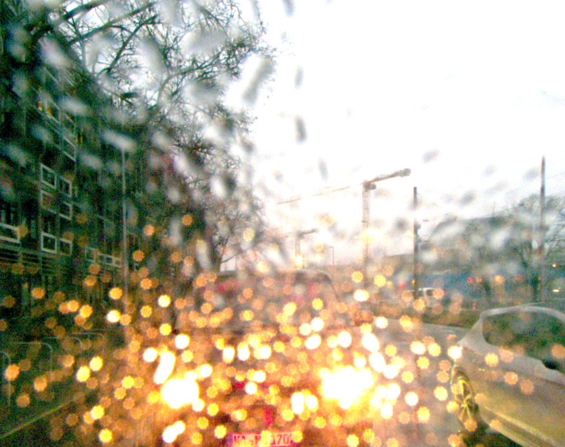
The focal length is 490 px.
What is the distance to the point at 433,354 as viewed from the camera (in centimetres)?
1326

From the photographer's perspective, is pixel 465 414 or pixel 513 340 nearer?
pixel 513 340

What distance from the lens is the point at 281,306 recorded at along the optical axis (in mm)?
5502

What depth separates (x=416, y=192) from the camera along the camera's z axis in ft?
127

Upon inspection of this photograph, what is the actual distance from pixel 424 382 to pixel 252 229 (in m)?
49.3

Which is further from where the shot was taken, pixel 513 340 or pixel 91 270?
pixel 91 270

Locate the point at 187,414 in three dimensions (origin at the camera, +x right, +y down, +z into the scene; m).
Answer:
(-0.75, 1.50, 3.67)

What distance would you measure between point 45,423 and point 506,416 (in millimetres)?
6132

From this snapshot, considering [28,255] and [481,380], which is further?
[28,255]

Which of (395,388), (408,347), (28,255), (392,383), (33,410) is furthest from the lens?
(28,255)

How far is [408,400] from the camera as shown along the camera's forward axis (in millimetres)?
7483

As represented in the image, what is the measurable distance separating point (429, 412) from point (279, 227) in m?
57.2

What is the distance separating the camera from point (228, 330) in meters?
5.45

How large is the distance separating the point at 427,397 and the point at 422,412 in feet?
2.92

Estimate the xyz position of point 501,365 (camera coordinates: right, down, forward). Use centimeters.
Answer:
(213, 139, 464)

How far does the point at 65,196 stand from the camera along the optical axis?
3253 cm

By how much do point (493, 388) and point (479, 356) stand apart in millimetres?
610

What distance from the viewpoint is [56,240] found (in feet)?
101

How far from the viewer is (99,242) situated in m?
44.9

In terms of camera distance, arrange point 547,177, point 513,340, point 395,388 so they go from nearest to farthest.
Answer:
point 513,340
point 395,388
point 547,177

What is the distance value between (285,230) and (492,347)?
2326 inches

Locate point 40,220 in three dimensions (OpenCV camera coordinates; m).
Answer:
(-13.97, 0.00, 28.82)

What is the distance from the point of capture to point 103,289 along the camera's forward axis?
43.1m
